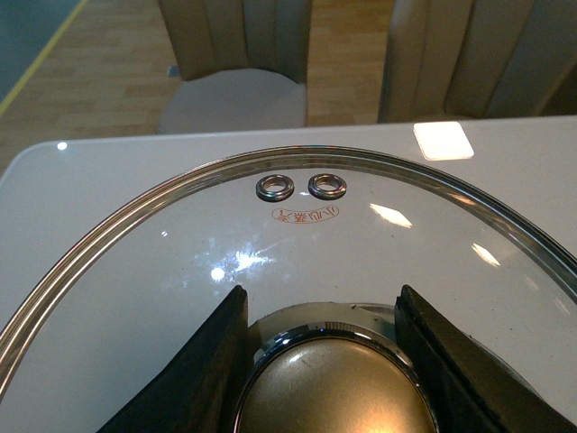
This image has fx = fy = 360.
Query: Seen from the camera, which is farther off, the surface at (57, 309) or the surface at (312, 212)?
Result: the surface at (312, 212)
Query: Can you tell how far the surface at (68, 385) is from the camera?
Result: 12.5cm
Query: Camera-to-surface at (264, 287) range?
Result: 15.3cm
Query: Give the depth of the surface at (361, 358) relative to the camera.
Result: 7.9cm
Query: Distance between the surface at (68, 385) and the surface at (312, 212) please
Result: 11.4cm
Query: Report the depth value at the surface at (526, 399).
Result: 6.2cm
Query: distance from the surface at (526, 399) to the surface at (264, 287)?
Result: 10.4cm
Query: Please verify whether the lens is less than 5cm from the surface at (303, 379).
Result: no
